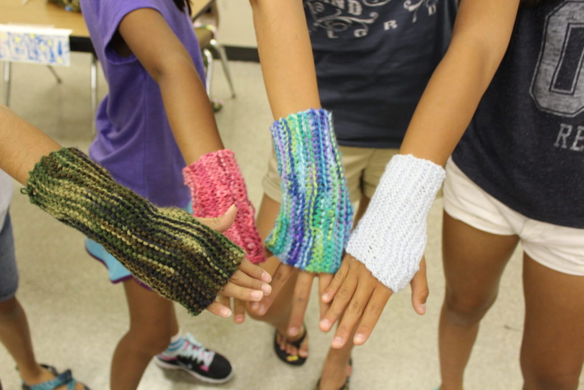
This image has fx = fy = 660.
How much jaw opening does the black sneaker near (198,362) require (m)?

0.08

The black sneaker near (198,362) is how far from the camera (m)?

1.67

